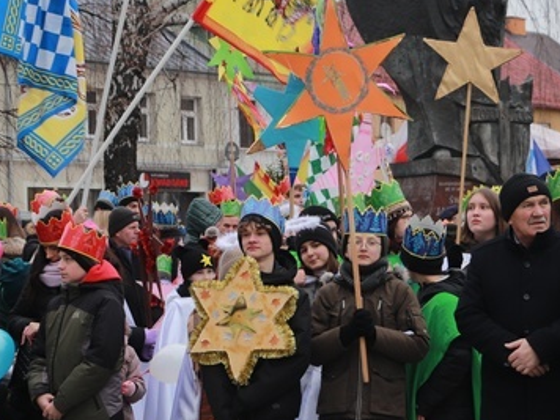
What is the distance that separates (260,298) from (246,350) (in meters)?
0.25

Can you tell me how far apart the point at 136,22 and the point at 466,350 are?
13.8m

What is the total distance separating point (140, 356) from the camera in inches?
371

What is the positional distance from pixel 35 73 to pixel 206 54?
4244 cm

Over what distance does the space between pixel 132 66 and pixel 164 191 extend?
31.3m

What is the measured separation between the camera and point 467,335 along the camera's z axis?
7.27 meters

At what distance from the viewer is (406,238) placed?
8233mm

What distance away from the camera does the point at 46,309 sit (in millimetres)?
8384

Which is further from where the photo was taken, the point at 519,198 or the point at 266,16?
the point at 266,16

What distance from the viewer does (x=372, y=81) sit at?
8.37 meters

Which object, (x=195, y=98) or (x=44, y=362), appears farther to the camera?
(x=195, y=98)

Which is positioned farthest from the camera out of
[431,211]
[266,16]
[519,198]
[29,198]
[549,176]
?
[29,198]

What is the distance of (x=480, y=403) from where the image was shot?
25.1 ft

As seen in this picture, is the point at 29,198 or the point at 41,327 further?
the point at 29,198

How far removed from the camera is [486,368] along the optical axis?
288 inches

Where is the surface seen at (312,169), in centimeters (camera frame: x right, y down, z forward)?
(30, -38, 1513)

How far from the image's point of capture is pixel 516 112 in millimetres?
14999

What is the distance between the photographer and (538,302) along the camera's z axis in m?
7.18

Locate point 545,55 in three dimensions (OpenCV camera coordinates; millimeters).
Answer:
(3164, -1840, 19527)

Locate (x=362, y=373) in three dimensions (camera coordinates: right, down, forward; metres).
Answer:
(0.39, 0.77, 7.64)

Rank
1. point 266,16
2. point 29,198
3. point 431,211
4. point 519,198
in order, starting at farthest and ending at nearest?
point 29,198 → point 431,211 → point 266,16 → point 519,198

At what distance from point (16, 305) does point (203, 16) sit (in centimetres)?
261

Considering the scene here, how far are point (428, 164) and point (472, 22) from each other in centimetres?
357
